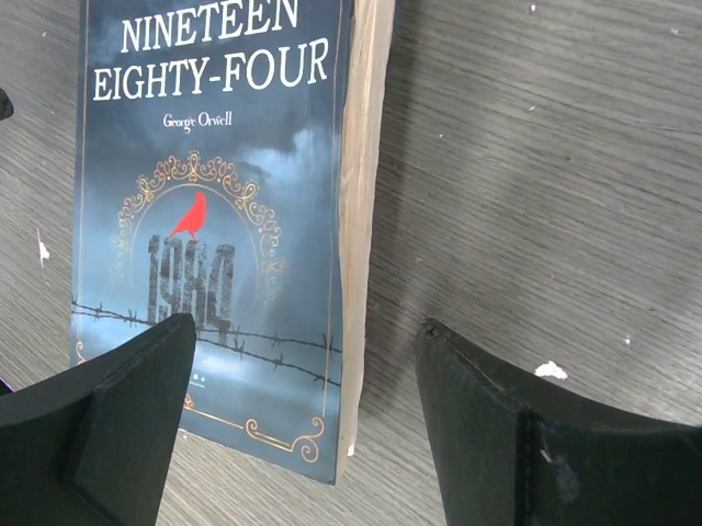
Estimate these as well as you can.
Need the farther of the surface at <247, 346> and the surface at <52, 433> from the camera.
surface at <247, 346>
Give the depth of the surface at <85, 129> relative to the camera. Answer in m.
0.20
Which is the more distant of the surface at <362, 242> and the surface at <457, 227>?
surface at <457, 227>
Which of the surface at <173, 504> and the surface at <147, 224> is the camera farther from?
surface at <173, 504>
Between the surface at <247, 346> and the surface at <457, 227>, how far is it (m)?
0.09
